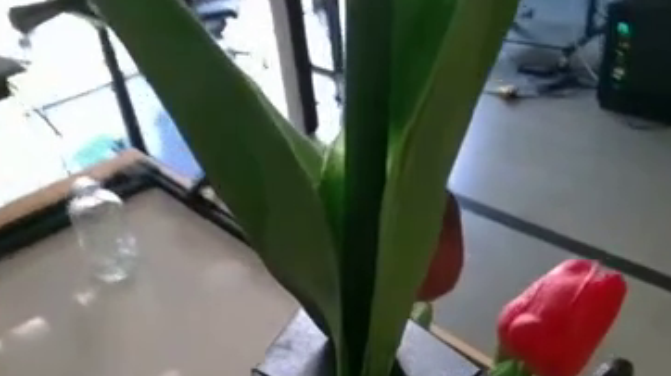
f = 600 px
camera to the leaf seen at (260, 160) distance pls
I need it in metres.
Roughly 0.083 m.
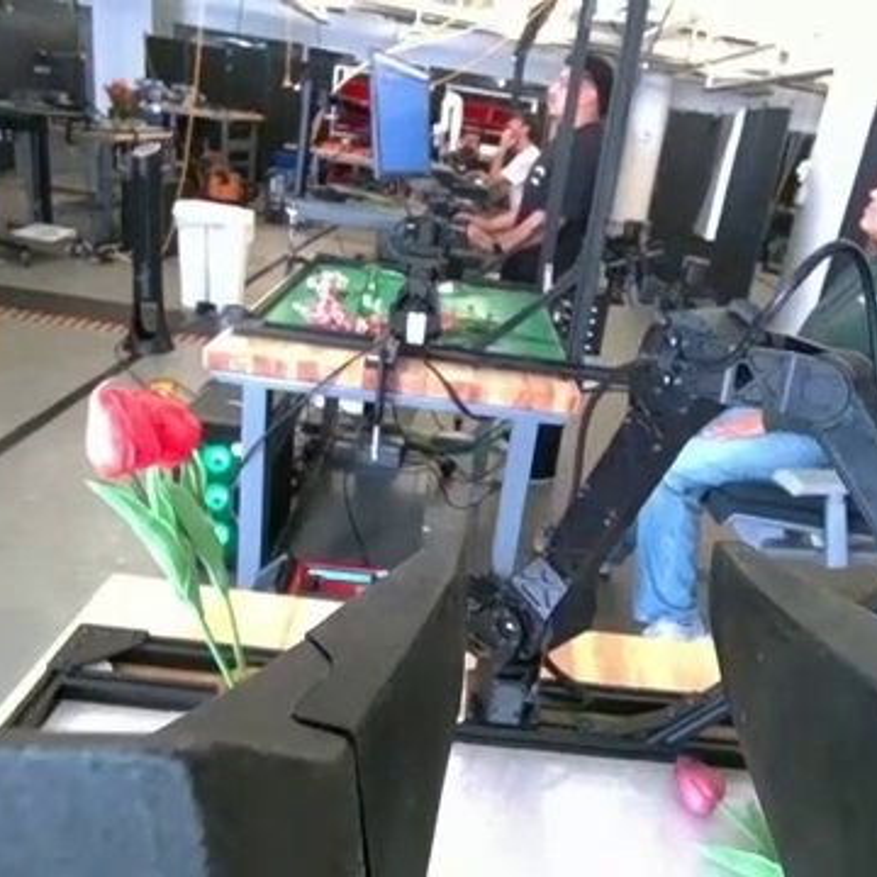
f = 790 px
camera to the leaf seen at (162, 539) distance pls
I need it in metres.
Roughly 0.438 m.
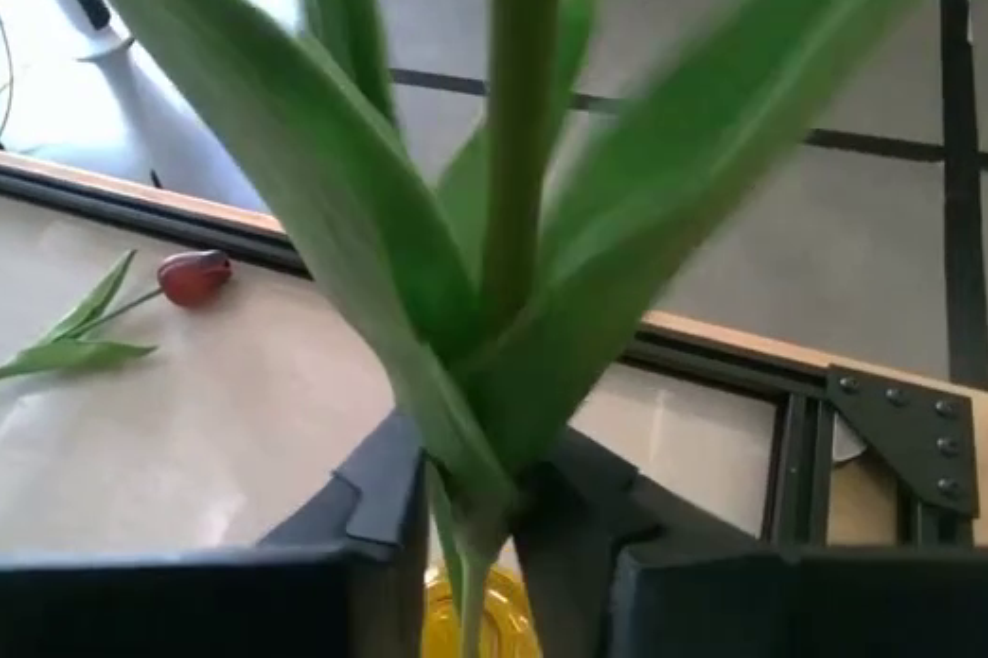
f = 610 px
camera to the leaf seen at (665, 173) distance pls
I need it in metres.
Roughly 0.075 m.
